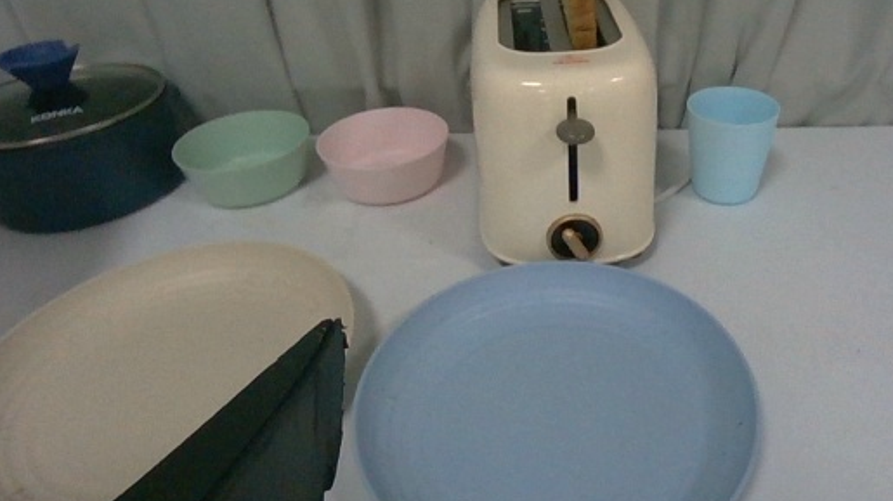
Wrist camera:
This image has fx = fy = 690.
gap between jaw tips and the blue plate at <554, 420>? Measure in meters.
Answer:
0.330 meters
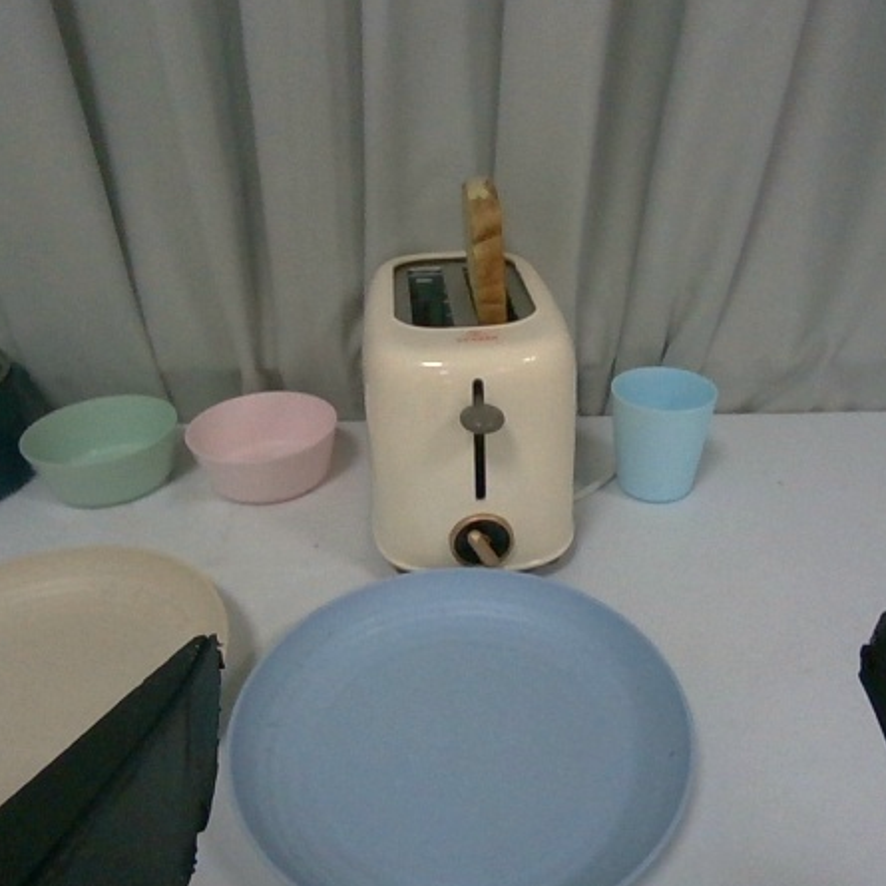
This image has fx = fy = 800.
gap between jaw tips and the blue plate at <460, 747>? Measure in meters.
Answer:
0.332 meters
